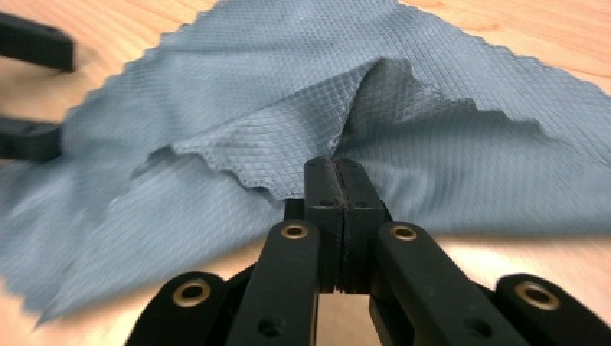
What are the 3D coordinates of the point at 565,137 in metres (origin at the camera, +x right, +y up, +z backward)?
(0.100, 0.013, -0.119)

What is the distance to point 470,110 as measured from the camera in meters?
0.124

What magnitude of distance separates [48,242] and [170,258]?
0.238 feet

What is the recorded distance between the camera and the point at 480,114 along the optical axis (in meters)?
0.125

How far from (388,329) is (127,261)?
9.0 centimetres

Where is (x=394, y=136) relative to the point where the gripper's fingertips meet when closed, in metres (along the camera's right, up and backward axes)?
(0.027, 0.021, -0.012)

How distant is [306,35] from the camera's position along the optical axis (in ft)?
0.588

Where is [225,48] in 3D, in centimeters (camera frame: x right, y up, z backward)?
(-4.6, 7.2, -18.2)

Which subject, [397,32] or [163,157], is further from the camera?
[397,32]

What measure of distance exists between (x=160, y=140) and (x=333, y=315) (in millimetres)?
115

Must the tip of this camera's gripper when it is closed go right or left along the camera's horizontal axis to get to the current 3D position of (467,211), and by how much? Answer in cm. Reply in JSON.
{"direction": "right", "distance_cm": 4.5}

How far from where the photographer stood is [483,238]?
0.102 m

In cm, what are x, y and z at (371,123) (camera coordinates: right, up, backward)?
(2.6, 2.0, -12.5)

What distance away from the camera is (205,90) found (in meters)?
0.168

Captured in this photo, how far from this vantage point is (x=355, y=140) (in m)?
0.126

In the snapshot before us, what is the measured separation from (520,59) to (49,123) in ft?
0.733

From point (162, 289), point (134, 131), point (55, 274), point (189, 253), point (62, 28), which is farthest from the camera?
point (62, 28)

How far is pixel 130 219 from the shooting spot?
4.68 inches

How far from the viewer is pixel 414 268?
61 millimetres

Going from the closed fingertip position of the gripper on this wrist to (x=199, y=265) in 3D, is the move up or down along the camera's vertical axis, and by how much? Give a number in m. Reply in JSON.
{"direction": "down", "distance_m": 0.025}

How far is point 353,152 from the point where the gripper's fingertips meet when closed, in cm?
2.3

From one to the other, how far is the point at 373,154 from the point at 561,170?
0.064 meters

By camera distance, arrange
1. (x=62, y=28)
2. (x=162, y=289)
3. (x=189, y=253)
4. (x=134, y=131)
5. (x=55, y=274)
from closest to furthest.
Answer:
(x=162, y=289) < (x=189, y=253) < (x=55, y=274) < (x=134, y=131) < (x=62, y=28)

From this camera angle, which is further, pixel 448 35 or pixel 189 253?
pixel 448 35

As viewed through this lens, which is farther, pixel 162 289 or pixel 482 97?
pixel 482 97

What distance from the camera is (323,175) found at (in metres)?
0.096

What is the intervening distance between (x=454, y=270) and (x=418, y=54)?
0.422ft
